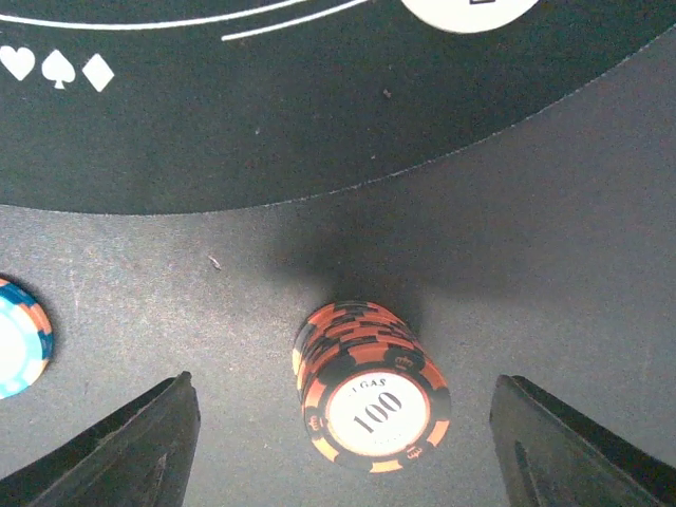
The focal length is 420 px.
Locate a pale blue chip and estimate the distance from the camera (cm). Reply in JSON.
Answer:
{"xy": [16, 349], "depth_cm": 13.0}

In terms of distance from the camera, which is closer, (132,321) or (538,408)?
(538,408)

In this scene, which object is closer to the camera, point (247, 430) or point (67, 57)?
point (67, 57)

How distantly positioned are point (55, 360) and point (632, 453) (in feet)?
0.518

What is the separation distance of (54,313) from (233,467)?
8.2 cm

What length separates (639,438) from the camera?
0.499 feet

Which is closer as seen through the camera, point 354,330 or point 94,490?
point 94,490

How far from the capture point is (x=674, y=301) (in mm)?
137

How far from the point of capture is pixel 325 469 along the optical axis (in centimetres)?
15.3

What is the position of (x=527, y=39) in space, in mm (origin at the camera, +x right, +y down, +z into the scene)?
(53, -59, 112)

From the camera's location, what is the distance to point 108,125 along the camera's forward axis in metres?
0.116

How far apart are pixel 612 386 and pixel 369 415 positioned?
0.336 feet

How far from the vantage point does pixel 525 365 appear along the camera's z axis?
0.467 feet

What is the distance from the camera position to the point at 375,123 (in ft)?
0.385

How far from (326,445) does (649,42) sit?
0.138m

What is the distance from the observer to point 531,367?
142mm

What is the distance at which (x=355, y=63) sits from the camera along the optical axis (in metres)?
0.113

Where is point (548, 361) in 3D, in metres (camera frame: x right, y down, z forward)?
(0.074, 0.037, 0.142)
